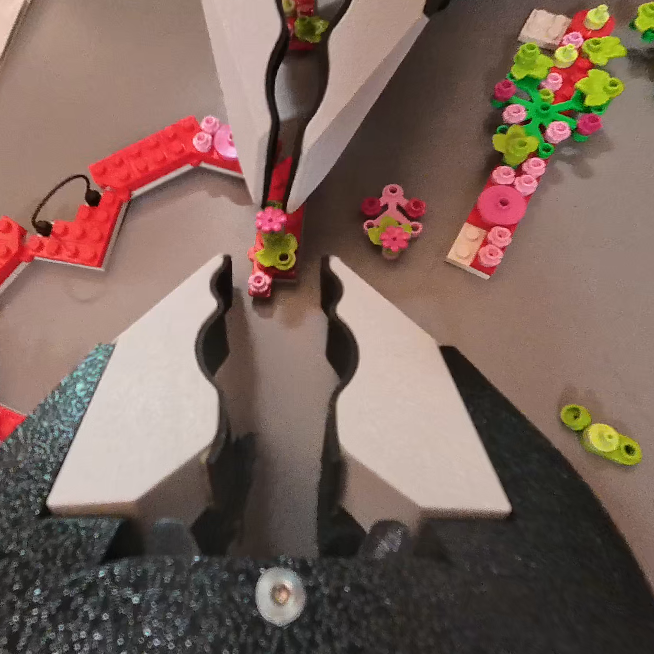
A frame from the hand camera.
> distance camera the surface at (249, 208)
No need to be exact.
166mm.
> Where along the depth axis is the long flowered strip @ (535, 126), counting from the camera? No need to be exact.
164mm.
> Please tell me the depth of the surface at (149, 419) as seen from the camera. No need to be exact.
74mm.
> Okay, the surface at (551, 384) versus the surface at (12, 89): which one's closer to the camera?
The surface at (551, 384).
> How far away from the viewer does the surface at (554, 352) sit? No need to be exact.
151mm.
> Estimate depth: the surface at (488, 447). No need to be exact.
77mm.
